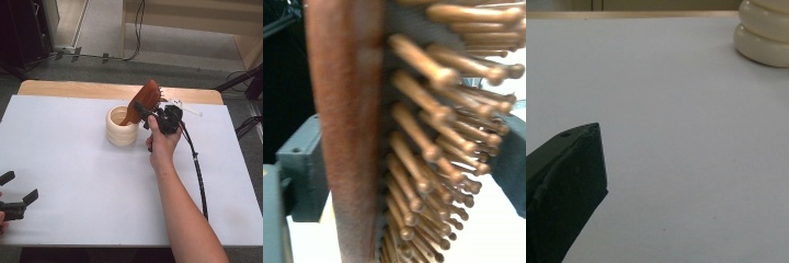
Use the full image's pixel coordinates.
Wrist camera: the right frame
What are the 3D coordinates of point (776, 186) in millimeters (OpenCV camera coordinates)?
(79, 37, 180)

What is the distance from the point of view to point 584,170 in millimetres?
82

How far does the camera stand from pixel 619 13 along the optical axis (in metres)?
0.479

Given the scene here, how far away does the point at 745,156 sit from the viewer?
203mm

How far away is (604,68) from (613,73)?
0.59 inches

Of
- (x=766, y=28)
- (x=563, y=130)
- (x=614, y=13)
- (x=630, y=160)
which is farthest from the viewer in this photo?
(x=614, y=13)

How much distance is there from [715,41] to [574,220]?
14.19 inches

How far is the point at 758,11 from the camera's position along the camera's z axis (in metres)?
0.312

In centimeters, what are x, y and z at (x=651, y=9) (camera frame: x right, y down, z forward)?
(-3.1, -66.6, 158.0)

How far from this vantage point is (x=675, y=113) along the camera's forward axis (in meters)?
0.244

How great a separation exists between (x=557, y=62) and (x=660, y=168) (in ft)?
0.578

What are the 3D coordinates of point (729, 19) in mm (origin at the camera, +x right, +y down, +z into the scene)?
(128, -201, 490)

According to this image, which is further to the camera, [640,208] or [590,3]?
[590,3]

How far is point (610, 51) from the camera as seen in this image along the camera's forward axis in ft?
1.096

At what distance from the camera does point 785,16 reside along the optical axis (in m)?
0.299

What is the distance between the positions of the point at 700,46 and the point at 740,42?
0.053m

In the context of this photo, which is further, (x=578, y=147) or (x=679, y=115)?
(x=679, y=115)

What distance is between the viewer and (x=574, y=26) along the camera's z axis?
38.6 centimetres

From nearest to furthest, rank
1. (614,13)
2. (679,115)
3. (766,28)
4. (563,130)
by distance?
(563,130), (679,115), (766,28), (614,13)

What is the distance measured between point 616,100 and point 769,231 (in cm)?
16.4

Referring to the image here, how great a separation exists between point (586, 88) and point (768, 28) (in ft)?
0.687

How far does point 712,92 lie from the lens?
0.276 meters

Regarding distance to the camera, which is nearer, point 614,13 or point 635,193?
point 635,193
